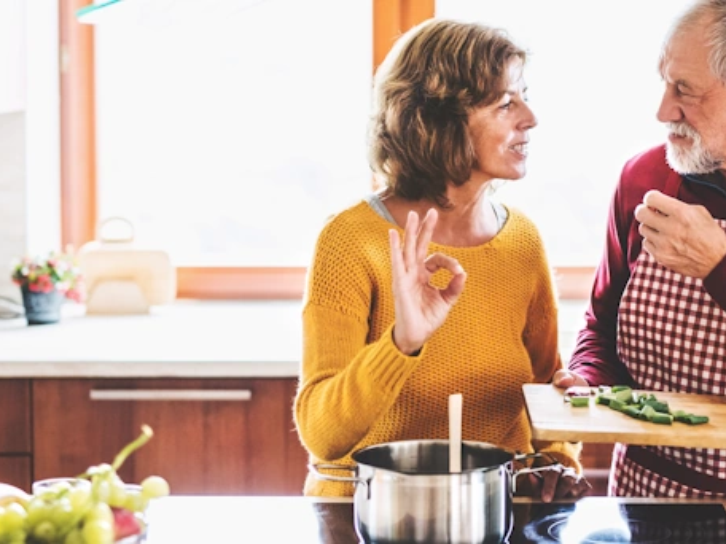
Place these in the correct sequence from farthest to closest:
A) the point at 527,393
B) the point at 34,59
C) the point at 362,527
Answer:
the point at 34,59 → the point at 527,393 → the point at 362,527

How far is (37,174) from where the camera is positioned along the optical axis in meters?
3.50

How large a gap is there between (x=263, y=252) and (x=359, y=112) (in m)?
0.46

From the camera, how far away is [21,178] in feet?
11.3

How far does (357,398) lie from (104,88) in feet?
7.18

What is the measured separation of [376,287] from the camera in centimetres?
186

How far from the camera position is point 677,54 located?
73.5 inches

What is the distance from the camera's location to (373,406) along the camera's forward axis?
1672 mm

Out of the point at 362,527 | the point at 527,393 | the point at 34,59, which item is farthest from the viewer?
the point at 34,59

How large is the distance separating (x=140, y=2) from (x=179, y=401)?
63.6 inches

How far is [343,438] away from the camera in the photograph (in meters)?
1.73

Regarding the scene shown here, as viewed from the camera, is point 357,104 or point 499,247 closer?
point 499,247

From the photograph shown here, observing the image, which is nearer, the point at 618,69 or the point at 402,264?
the point at 402,264

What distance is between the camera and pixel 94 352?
2.92 meters

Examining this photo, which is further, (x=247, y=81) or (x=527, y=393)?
(x=247, y=81)

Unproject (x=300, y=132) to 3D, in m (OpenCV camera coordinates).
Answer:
(-0.17, -0.37, 3.59)

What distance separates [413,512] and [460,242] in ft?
2.30

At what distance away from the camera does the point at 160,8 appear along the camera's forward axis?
1417mm

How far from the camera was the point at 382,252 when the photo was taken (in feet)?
6.12

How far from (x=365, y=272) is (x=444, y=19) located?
407 millimetres

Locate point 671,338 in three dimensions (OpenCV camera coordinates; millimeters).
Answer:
(453, 97, 1935)

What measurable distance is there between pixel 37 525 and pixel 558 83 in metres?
2.52

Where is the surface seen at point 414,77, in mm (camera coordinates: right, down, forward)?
(74, -280, 1916)
